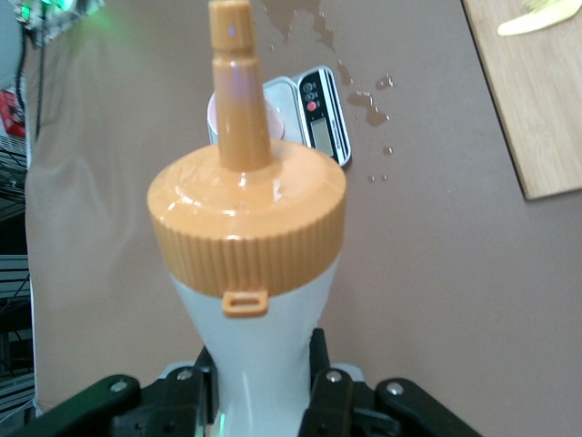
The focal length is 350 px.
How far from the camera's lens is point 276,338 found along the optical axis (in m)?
0.096

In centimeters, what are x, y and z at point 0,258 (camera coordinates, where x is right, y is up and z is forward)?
(-108.4, -14.1, 129.0)

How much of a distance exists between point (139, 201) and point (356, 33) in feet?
1.465

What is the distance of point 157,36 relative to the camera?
2.114 feet

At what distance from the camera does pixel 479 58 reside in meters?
0.430

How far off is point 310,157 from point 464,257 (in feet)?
1.244

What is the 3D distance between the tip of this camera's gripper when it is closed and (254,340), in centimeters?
7.5

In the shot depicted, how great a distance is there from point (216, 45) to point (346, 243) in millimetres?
410

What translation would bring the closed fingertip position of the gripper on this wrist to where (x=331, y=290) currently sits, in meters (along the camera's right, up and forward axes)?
(0.062, -0.035, 0.307)

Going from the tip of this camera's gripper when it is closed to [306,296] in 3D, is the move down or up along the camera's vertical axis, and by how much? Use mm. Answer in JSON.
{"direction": "up", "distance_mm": 40}

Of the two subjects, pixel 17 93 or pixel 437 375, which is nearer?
pixel 437 375

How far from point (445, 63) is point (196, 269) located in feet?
1.538

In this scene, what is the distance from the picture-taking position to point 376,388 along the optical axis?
0.112m

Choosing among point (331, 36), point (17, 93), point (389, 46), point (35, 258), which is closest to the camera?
point (389, 46)

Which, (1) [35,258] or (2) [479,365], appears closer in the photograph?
(2) [479,365]

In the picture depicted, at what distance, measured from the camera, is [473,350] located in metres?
0.399

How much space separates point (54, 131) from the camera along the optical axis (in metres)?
0.731

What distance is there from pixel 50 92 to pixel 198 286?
2.901 ft

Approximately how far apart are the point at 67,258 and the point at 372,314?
0.589m

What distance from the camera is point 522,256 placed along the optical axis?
38.9 centimetres

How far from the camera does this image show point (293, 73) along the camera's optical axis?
525 mm

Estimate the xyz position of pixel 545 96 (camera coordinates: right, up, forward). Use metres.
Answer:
(0.275, 0.136, 0.381)

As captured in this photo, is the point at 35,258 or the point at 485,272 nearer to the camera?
the point at 485,272

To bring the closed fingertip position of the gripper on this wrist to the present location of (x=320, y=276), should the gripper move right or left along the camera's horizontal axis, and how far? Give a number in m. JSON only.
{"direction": "right", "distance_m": 0.018}

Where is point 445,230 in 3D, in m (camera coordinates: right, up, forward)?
(0.183, -0.013, 0.423)

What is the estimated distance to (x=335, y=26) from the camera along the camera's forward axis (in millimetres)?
506

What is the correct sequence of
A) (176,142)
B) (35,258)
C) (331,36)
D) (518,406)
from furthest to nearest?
(35,258), (176,142), (331,36), (518,406)
